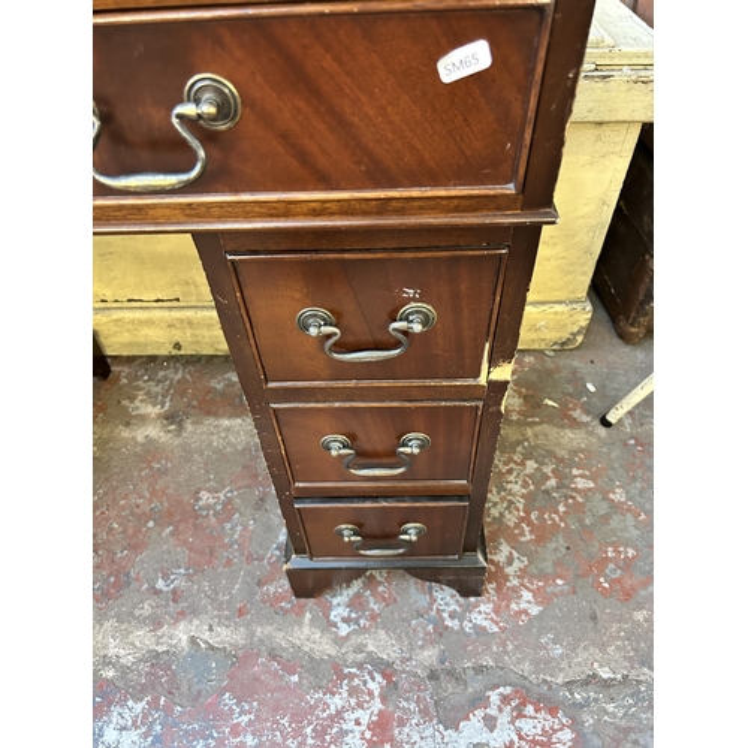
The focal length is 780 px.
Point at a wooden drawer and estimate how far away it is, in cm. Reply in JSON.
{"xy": [371, 311], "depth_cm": 64.4}
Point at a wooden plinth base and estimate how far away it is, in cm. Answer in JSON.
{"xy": [416, 567], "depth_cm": 99.4}
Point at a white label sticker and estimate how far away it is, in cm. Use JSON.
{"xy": [464, 62], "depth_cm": 49.0}
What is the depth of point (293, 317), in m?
0.652
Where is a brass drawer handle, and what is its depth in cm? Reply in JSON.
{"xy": [195, 108], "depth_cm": 49.4}
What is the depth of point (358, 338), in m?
0.665
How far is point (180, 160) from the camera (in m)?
0.536
